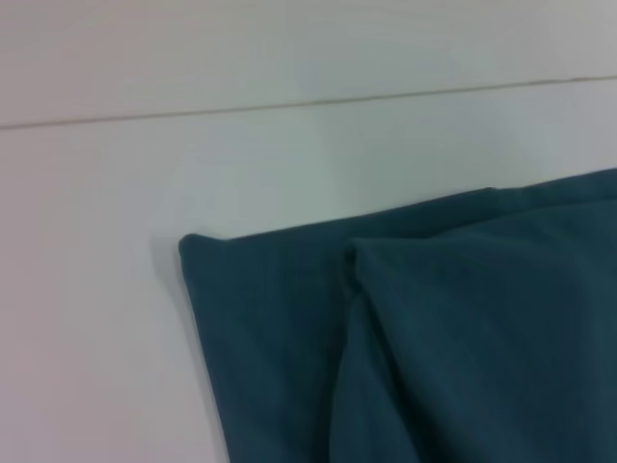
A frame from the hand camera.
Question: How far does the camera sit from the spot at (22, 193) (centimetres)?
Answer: Around 27.0 cm.

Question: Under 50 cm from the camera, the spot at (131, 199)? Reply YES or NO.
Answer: YES

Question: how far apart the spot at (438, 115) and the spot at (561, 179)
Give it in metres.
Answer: They're about 0.078 m apart.

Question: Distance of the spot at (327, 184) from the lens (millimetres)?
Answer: Depth: 303 mm.

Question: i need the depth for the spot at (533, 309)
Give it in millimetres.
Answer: Approximately 252 mm.

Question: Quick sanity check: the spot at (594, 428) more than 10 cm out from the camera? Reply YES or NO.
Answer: YES

